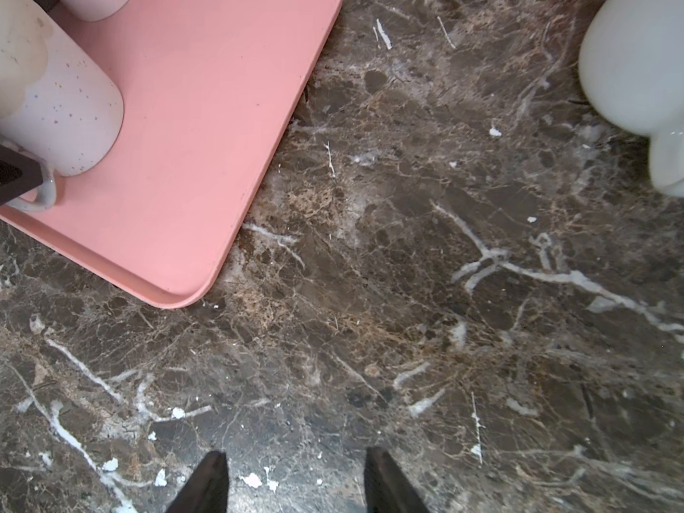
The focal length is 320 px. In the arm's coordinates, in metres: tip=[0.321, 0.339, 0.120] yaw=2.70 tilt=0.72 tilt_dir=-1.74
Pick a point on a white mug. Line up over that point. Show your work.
White mug: pixel (659, 61)
Where the gripper would land: (334, 410)
Error right in the image ≈ 0.164 m
Error up in the image ≈ 0.155 m
Image right, in the arm's axes = (cos(yaw), sin(yaw)) = (cos(2.70), sin(2.70)) = (-0.904, 0.427)
Image up, in the arm's axes = (-sin(yaw), cos(yaw)) = (-0.427, -0.904)
Move = error right × image right + error up × image up = 0.164 × (-0.904, 0.427) + 0.155 × (-0.427, -0.904) = (-0.214, -0.070) m
Target = tip + move = (0.321, 0.339) + (-0.214, -0.070) = (0.107, 0.269) m
Distance to move = √((-0.214)² + (-0.070)²) = 0.225 m
Lined up to begin with (within 0.02 m)? 0.225 ≥ 0.02, so no
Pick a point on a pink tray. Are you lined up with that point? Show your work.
Pink tray: pixel (185, 146)
Where the gripper would land: (334, 410)
Error right in the image ≈ -0.107 m
Error up in the image ≈ 0.179 m
Image right, in the arm's axes = (cos(yaw), sin(yaw)) = (cos(2.70), sin(2.70)) = (-0.904, 0.427)
Image up, in the arm's axes = (-sin(yaw), cos(yaw)) = (-0.427, -0.904)
Move = error right × image right + error up × image up = -0.107 × (-0.904, 0.427) + 0.179 × (-0.427, -0.904) = (0.020, -0.208) m
Target = tip + move = (0.321, 0.339) + (0.020, -0.208) = (0.341, 0.131) m
Distance to move = √(0.020² + (-0.208)²) = 0.209 m
Lined up (within 0.02 m)? 0.209 ≥ 0.02, so no
